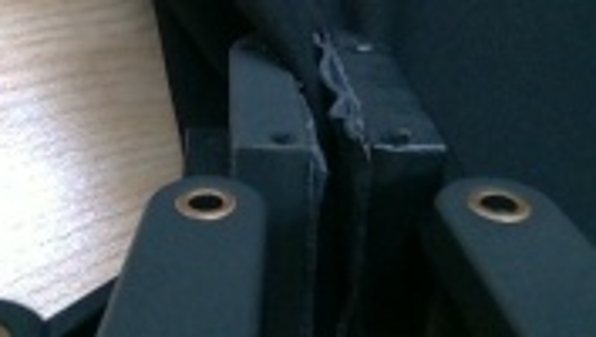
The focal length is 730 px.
Query: Tell me the distance between the camera and the point at (x=314, y=15). In centimeters, please.
Result: 12.8 centimetres
Query: Tell me the distance between the camera and the point at (x=35, y=119). In centimeters, please.
Result: 12.3 centimetres
Query: Tell me the distance between the camera and the point at (x=180, y=15). In centimeters, please.
Result: 12.6 centimetres
Query: Tell me the distance between the camera and the point at (x=260, y=183). In centimeters, please.
Result: 8.2 centimetres
Query: Tell me the distance between the camera and the point at (x=520, y=106). In centimeters, please.
Result: 16.8 centimetres
Query: Tell me the distance between the camera and the point at (x=287, y=278). In centimeters, please.
Result: 8.5 centimetres
